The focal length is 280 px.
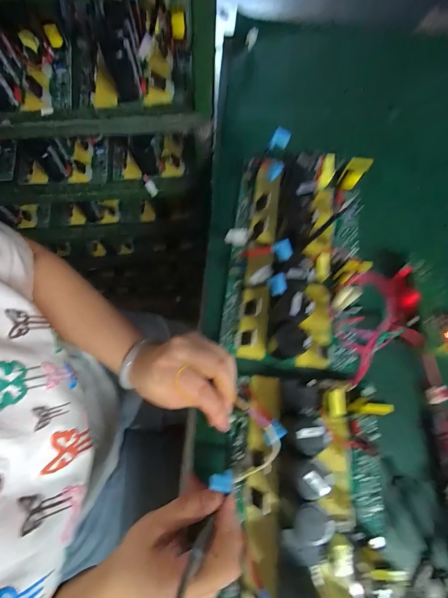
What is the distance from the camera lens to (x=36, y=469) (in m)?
0.22

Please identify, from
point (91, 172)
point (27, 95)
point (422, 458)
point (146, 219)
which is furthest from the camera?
point (146, 219)

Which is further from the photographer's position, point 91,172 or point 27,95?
point 91,172

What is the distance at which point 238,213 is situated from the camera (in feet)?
1.11

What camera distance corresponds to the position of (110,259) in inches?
26.69

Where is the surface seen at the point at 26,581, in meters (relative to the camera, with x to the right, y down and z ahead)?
(-0.152, 0.218, 0.188)

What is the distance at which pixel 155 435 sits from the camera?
1.518ft

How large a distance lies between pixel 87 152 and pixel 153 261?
295 mm

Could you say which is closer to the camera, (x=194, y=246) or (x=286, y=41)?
(x=286, y=41)

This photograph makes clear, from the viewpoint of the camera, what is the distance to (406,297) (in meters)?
0.33

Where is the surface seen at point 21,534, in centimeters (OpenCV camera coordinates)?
(-16.1, 18.7, 19.5)

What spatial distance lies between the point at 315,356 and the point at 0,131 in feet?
1.44

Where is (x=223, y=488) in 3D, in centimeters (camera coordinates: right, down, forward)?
(-0.1, 15.0, 20.5)

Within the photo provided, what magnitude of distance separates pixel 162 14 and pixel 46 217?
1.228 ft

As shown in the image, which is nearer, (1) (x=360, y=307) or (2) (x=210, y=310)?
(1) (x=360, y=307)

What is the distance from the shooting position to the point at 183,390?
0.767ft

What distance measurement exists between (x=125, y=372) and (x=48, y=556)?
0.16 m

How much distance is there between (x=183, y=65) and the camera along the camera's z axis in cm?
36.1

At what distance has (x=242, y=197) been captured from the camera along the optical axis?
341 mm

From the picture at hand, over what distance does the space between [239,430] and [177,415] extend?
253 mm

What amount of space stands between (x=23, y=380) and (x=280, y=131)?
13.13 inches

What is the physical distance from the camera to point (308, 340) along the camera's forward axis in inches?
9.40

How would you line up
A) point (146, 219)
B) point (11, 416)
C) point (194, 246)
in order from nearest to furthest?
point (11, 416), point (146, 219), point (194, 246)
